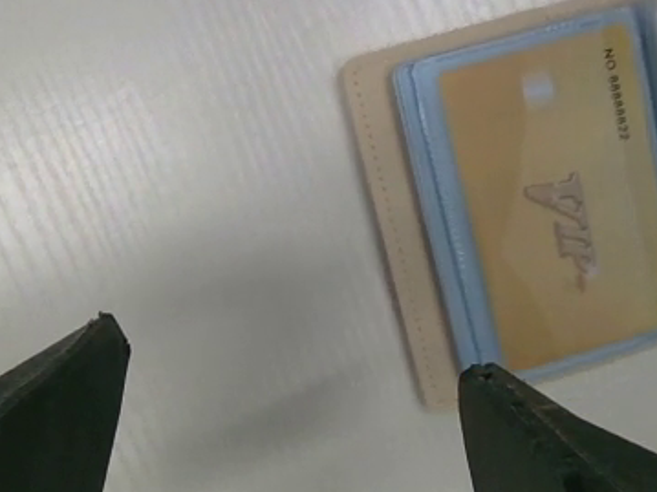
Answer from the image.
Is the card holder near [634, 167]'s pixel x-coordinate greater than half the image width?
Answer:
yes
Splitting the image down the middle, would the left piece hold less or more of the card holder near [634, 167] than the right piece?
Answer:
less
